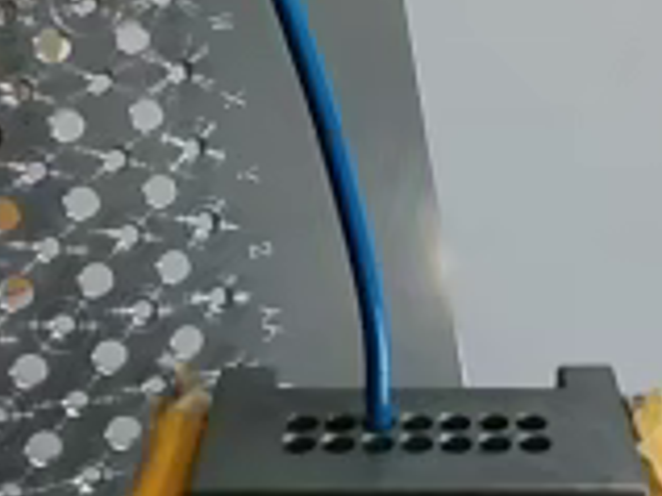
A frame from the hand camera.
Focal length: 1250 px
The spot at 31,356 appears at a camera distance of 32 cm.
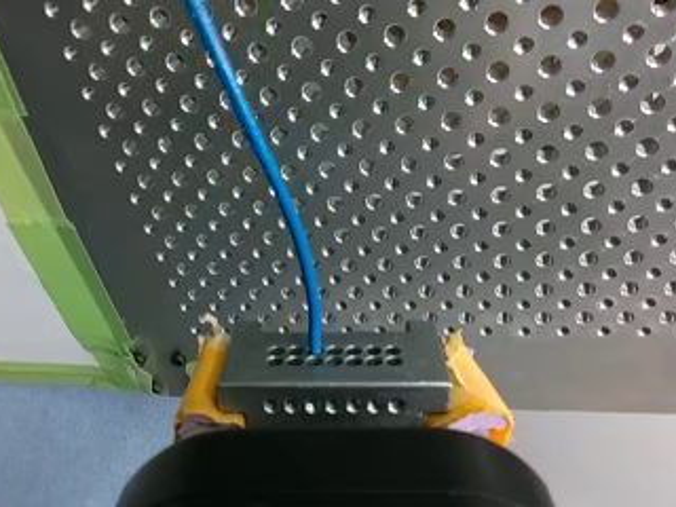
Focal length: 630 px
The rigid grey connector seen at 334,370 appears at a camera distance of 11 cm.
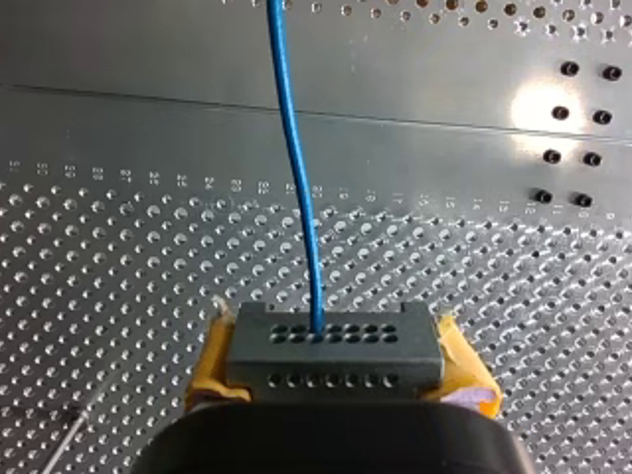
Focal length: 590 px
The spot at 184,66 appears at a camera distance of 42 cm.
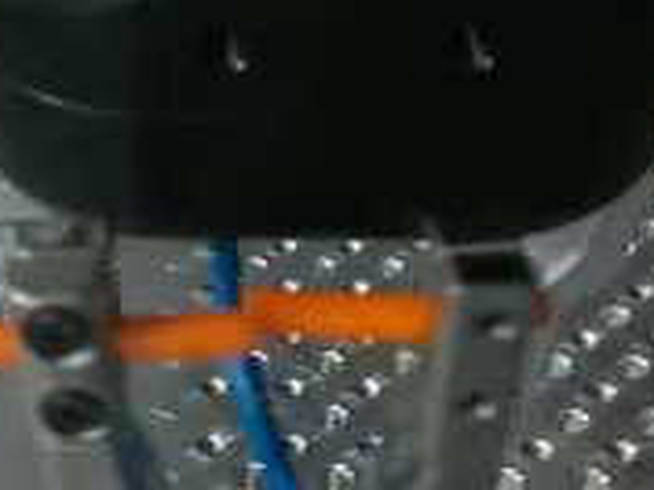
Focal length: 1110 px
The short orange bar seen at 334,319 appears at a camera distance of 7 cm.
